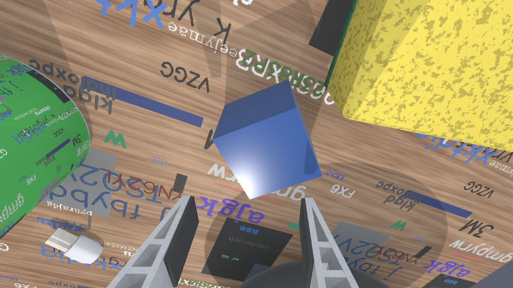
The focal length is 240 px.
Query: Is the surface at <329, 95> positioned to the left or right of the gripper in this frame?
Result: Right
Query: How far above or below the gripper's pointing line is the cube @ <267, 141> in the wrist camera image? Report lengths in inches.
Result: Up: 1.0 inches
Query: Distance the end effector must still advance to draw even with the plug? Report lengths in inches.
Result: Approximately 1.5 inches
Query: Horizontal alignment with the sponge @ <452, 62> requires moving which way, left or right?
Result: Right
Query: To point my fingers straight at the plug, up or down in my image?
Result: Down
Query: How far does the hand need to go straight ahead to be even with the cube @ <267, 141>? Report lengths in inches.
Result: Approximately 0.6 inches
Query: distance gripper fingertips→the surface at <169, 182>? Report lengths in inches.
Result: Approximately 3.3 inches
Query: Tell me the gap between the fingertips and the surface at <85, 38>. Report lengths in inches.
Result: Approximately 4.4 inches
